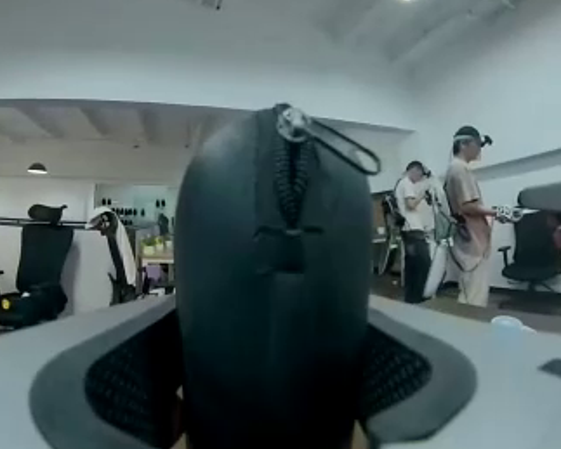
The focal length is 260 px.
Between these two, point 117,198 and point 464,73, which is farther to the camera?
point 117,198

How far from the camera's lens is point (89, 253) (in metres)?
1.82

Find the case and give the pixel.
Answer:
(275, 316)

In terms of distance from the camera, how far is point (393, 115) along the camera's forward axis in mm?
3106

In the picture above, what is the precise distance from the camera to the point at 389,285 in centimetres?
382.4

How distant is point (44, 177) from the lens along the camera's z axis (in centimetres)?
360.1

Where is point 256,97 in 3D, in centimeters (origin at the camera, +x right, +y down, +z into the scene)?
(-23.4, -127.2, 241.8)

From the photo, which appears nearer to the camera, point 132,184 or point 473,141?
point 473,141

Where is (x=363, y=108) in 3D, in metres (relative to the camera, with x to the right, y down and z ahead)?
(1.046, -1.383, 2.928)

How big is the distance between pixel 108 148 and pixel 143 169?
75.0cm

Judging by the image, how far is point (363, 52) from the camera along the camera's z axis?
293.0 cm

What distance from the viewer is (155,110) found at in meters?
2.19

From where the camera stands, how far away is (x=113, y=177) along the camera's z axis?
159.61 inches

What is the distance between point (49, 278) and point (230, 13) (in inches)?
121.81

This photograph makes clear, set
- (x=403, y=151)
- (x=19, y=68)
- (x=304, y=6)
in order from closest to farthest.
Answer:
(x=19, y=68), (x=304, y=6), (x=403, y=151)

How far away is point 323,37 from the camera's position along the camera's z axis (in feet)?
8.87

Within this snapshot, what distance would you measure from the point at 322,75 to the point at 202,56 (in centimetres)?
139.1

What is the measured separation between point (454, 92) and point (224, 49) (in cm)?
284.5
